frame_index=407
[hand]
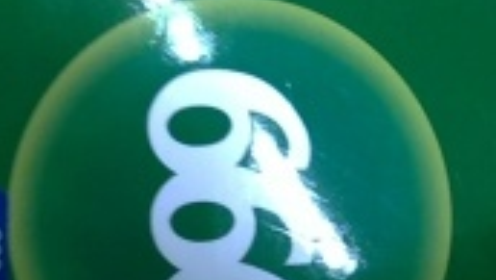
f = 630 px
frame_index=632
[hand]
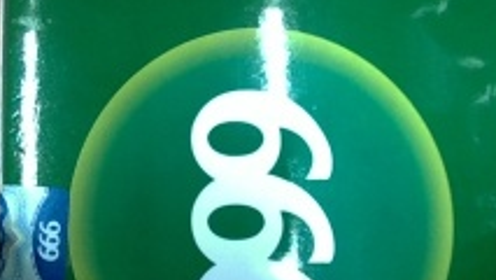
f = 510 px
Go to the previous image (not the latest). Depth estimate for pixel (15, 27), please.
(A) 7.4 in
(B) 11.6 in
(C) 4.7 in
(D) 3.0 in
D
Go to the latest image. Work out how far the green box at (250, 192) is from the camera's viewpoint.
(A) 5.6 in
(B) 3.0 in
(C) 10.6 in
B
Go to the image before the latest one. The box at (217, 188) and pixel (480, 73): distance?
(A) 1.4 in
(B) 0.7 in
A
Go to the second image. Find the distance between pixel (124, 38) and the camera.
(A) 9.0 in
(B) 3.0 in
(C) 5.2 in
B
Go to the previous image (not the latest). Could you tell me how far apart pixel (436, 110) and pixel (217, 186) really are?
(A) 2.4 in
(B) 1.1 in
B
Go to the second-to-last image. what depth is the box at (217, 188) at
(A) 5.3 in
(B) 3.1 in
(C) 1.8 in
B
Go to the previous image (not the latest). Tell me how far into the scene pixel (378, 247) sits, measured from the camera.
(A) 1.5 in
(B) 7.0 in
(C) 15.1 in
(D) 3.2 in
D
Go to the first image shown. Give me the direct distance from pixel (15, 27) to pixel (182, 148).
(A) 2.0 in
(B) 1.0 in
B
